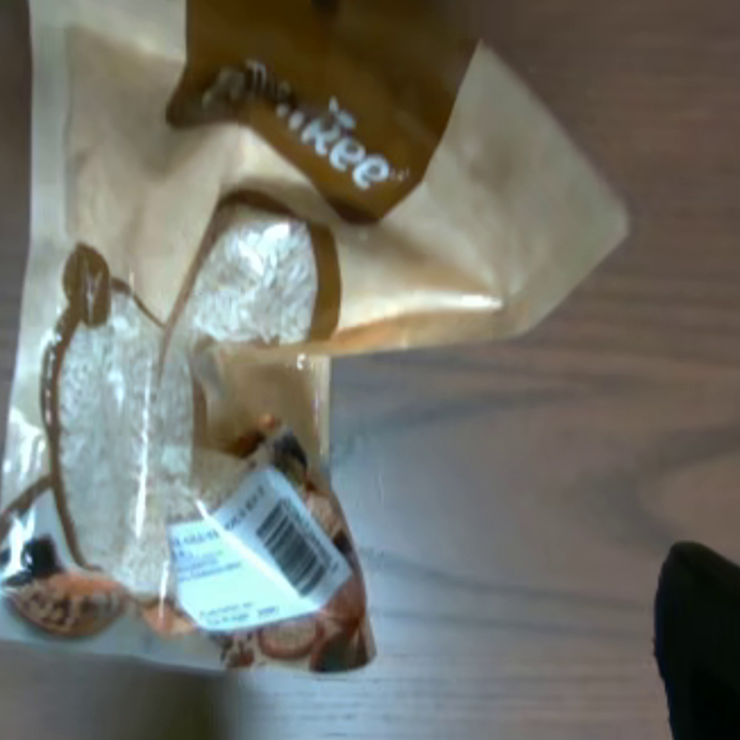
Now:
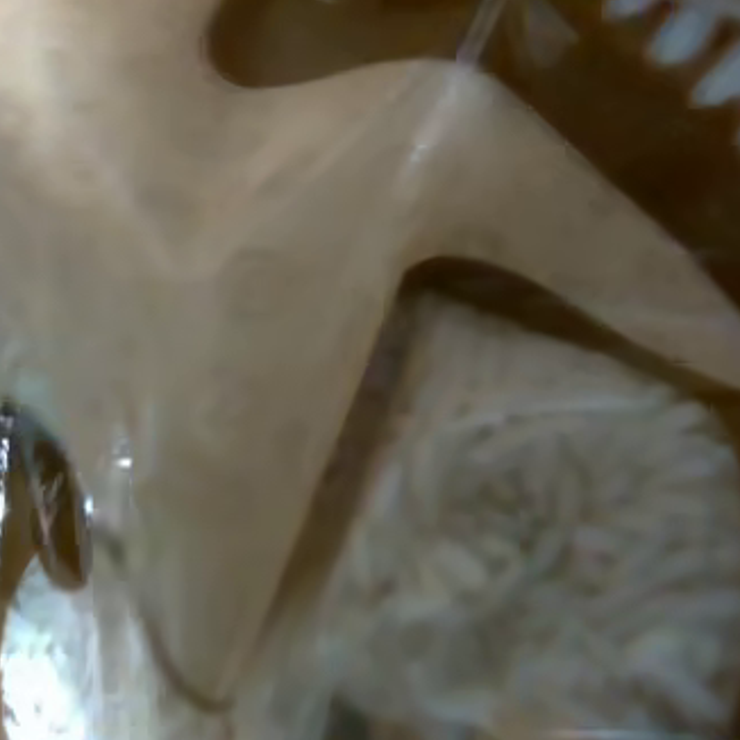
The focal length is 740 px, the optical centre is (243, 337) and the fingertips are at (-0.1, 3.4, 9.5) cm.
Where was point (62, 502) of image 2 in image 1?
[101, 284]
